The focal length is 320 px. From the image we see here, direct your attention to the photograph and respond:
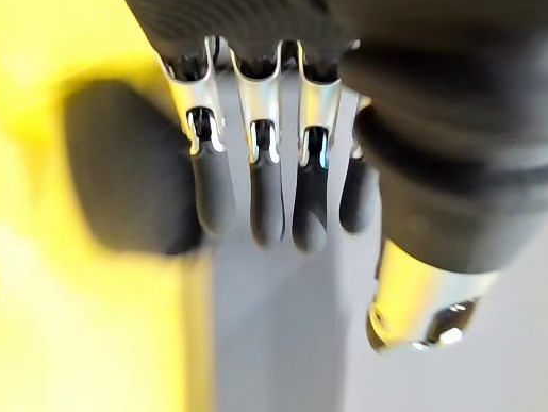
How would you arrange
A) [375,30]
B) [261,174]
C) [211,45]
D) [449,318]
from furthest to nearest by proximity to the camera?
[261,174]
[211,45]
[449,318]
[375,30]

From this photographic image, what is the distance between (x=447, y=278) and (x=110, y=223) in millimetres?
173

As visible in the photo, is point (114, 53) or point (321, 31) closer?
point (321, 31)

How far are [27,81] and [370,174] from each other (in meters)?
0.172

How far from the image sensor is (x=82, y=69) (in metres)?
0.170

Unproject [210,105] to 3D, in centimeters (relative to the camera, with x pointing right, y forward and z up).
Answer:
(-2.8, 15.3, 4.5)

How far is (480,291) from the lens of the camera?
0.066 meters

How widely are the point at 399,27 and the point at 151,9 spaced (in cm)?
5.5

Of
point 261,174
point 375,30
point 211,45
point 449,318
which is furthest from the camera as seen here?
point 261,174

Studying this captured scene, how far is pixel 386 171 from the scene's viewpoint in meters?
0.057

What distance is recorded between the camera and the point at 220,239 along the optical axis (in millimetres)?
217

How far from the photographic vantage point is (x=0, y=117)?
0.179 meters

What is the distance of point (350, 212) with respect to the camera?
140mm

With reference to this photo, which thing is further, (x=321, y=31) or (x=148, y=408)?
(x=148, y=408)

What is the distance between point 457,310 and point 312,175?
0.089 meters

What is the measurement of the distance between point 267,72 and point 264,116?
0.021 m

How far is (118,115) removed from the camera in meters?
0.169

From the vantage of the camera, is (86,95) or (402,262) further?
(86,95)

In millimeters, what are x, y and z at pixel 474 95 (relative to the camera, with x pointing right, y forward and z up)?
(27, 42, 15)

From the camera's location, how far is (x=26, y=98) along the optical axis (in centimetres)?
17.6

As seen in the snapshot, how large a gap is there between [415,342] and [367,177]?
2.43 inches

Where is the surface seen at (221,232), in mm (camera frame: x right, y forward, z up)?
(-30, 194, -16)

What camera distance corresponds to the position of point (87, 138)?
174 millimetres
